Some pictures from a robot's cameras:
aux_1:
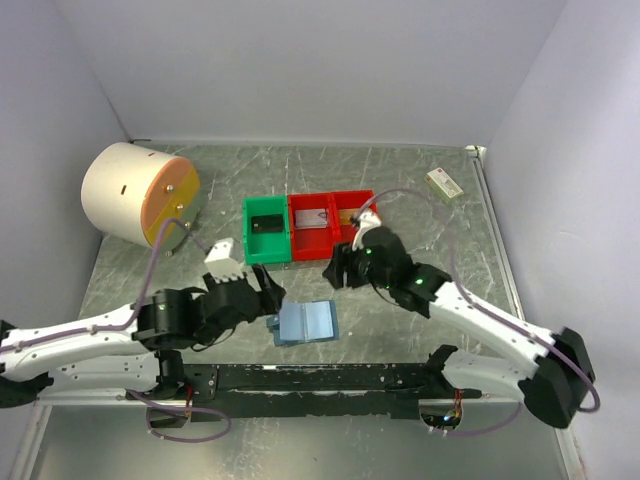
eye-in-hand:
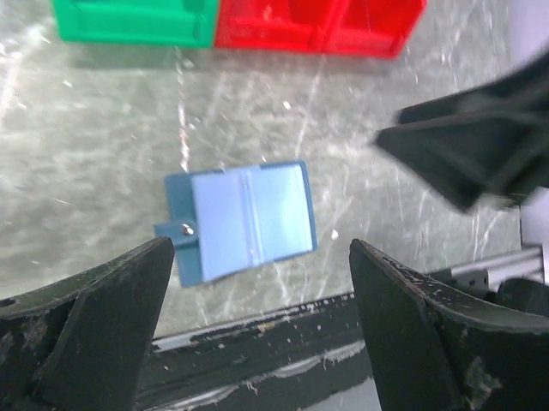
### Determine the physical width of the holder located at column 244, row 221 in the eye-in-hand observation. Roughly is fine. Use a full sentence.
To grasp the holder located at column 244, row 221 in the eye-in-hand observation, the gripper must open about 10 cm.

